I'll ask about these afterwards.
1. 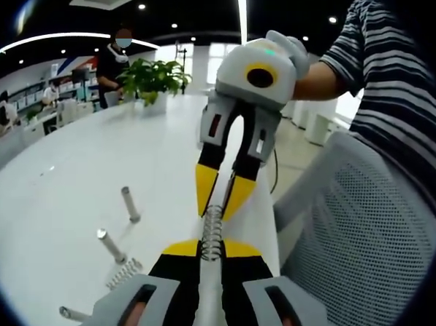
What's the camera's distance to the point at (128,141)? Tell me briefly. Looks like 0.436 m.
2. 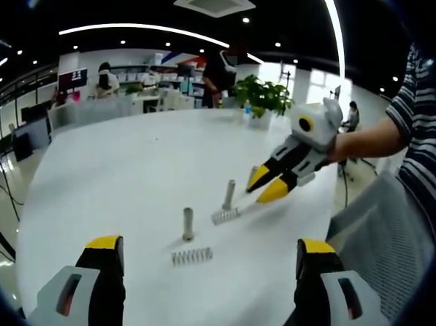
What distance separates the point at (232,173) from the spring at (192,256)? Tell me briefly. Around 0.248 m, point to point.
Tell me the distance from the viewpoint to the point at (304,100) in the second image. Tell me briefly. About 4.216 m from the camera.
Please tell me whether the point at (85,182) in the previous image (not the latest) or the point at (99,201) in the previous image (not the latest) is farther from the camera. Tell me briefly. The point at (85,182) in the previous image (not the latest).
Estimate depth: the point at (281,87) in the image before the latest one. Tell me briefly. Close to 0.122 m.
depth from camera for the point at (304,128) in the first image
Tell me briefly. Somewhere near 3.921 m.
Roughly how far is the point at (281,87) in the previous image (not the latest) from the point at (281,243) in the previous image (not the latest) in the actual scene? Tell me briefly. Close to 0.234 m.
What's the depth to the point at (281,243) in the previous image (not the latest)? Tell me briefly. 0.222 m, roughly.
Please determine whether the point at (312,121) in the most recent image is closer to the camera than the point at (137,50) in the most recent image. yes
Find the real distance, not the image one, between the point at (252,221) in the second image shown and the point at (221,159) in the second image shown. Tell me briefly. That's roughly 0.238 m.
